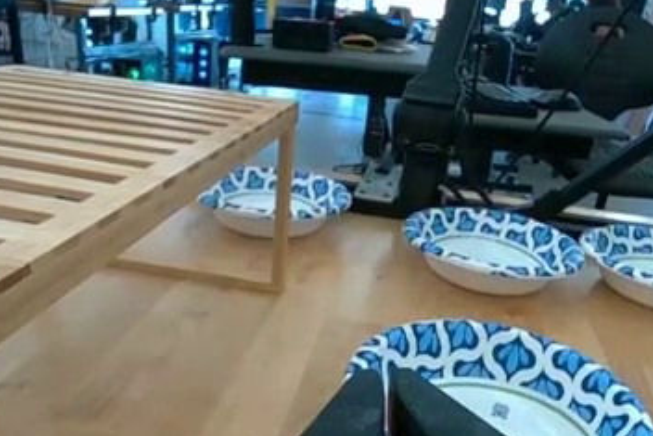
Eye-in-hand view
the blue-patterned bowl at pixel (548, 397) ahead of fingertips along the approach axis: 26.3 centimeters
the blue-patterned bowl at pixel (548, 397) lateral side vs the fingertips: Right
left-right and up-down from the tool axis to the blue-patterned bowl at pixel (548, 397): Right 13.2 centimeters; down 14.9 centimeters
